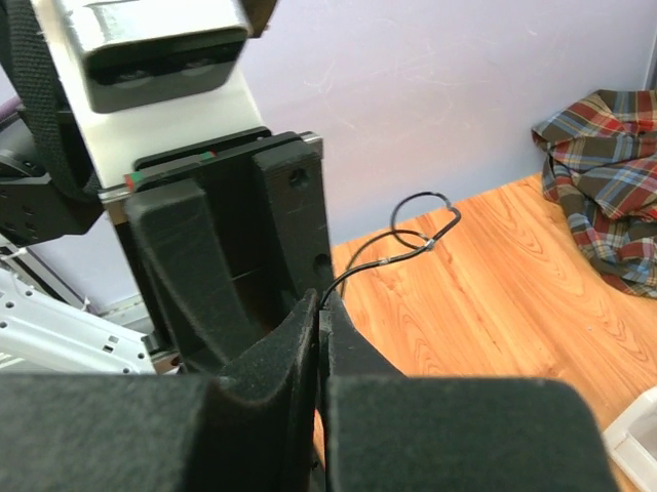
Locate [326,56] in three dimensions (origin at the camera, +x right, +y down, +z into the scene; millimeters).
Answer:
(-2, -249, 578)

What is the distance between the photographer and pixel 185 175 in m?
0.138

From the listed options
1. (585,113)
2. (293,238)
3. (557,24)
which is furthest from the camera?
(585,113)

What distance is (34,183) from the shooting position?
0.692 ft

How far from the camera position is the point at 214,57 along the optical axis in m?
0.124

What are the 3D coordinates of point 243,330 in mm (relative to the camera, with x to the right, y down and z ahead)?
(-28, 29, 150)

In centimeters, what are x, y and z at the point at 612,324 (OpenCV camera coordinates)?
(33.1, 9.1, 50.2)

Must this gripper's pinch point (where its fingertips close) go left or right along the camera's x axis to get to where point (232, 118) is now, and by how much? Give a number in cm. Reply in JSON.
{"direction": "left", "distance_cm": 3.2}

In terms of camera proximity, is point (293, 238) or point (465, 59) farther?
point (465, 59)

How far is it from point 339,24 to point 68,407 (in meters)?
0.599

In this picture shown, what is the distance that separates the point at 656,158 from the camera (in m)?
0.580

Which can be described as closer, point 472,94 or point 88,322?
point 88,322

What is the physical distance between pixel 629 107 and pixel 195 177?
76.9cm

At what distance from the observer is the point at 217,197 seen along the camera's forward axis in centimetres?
14.7

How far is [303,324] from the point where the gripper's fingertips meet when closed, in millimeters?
41

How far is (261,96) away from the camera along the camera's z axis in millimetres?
596

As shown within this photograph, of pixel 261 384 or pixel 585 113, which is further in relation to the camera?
pixel 585 113

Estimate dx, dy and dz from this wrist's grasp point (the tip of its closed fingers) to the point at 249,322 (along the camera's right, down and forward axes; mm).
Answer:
(-26, 8, 6)

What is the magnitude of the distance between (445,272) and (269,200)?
0.519 m

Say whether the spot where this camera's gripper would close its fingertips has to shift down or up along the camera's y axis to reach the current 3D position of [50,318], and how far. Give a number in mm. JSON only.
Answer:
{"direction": "down", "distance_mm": 47}

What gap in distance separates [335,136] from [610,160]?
39.5cm

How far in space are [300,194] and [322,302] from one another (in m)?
0.040

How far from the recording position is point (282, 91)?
0.596 m

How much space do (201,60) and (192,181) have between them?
0.115 feet

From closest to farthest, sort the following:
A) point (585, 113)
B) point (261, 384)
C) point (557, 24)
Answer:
point (261, 384), point (557, 24), point (585, 113)

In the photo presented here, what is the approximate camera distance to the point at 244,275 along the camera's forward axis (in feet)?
0.532

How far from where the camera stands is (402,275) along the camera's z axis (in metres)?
0.644
